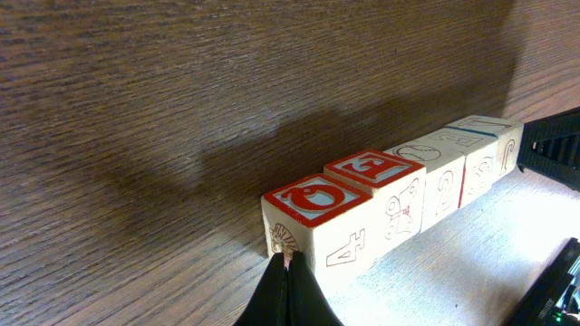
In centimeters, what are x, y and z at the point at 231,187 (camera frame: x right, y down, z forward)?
(-2.1, 0.8, 10.3)

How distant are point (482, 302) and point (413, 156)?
0.264 m

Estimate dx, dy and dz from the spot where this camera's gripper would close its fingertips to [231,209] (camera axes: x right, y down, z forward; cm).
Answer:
(-2.0, -1.7, 1.0)

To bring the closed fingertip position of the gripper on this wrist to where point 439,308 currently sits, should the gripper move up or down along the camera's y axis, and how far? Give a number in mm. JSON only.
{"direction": "down", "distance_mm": 85}

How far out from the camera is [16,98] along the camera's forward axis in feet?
0.216

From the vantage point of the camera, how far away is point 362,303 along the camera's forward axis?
0.171 metres

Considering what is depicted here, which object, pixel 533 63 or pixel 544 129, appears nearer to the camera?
pixel 544 129

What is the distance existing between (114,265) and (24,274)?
0.79 inches

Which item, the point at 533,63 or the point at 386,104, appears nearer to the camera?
the point at 386,104

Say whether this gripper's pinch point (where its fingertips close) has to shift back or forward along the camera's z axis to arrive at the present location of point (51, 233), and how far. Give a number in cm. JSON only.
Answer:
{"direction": "back", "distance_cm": 1.9}

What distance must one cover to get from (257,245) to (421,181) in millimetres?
69

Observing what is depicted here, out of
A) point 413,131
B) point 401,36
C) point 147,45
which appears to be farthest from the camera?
point 413,131

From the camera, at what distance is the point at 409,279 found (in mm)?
195

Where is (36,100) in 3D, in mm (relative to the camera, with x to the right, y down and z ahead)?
(-59, -15, 68)

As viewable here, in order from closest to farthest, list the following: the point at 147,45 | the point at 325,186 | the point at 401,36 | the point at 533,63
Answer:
the point at 147,45
the point at 325,186
the point at 401,36
the point at 533,63

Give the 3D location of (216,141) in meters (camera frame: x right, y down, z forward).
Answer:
(-0.024, -0.007, 0.095)

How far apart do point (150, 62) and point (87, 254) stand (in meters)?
0.057

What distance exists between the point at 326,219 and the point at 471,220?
0.193m

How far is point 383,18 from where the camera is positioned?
0.401ft

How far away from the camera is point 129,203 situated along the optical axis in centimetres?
8.5

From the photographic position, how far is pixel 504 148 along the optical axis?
15.4 centimetres

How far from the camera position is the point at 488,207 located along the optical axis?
243 mm

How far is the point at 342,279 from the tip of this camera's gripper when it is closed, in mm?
20

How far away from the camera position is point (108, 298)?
0.088 metres

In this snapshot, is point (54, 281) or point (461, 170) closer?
point (54, 281)

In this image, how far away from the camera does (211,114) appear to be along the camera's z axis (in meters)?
0.092

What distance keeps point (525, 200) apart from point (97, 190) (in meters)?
0.360
